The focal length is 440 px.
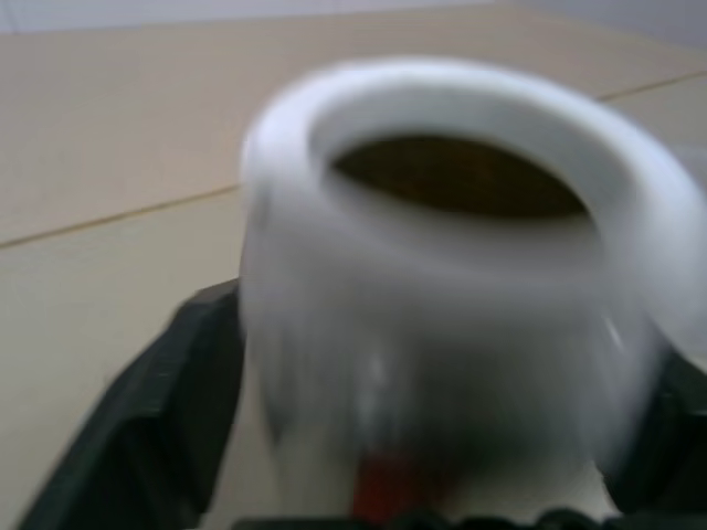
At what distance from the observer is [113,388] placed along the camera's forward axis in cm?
6.3

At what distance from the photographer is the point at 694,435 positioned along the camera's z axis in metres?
0.062

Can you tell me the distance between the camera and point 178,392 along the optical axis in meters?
0.063

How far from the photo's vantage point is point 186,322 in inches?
2.82

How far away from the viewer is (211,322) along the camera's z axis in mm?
72

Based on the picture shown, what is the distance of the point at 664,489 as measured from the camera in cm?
6.6

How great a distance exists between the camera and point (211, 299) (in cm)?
7.7

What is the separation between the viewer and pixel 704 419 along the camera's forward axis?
0.062 m
